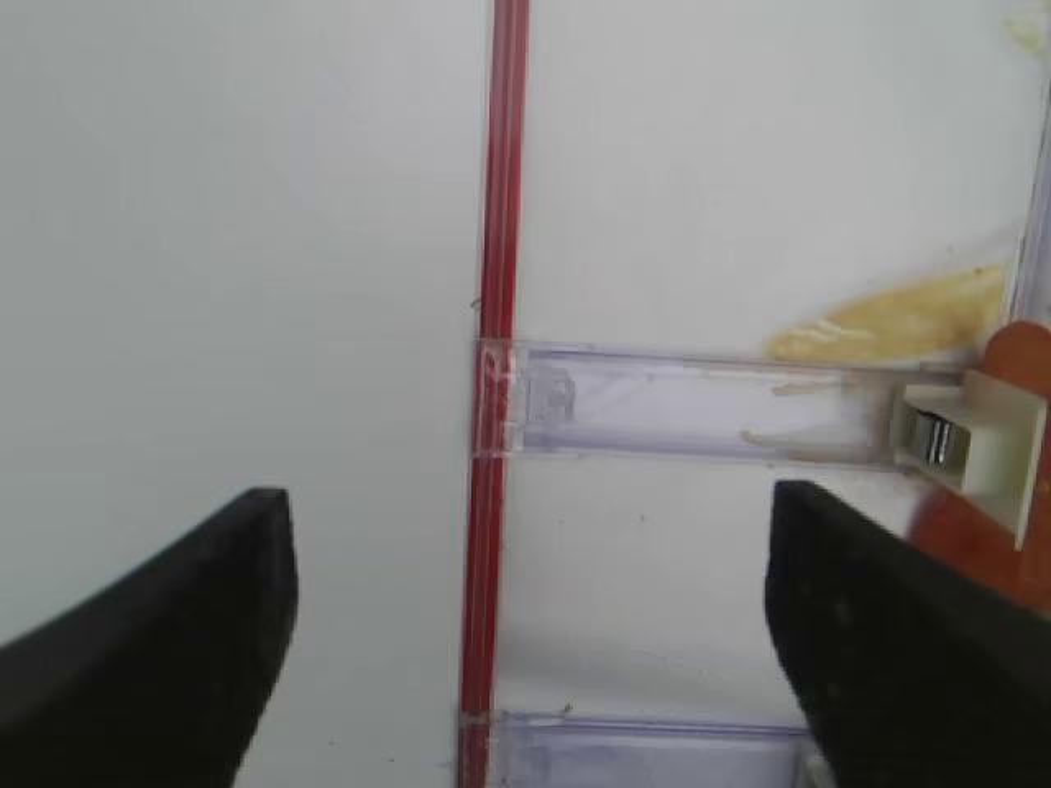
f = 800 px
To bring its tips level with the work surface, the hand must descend 13.9 cm.
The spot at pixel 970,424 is 3.8 cm above the work surface.
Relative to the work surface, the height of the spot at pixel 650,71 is 0.0 cm.
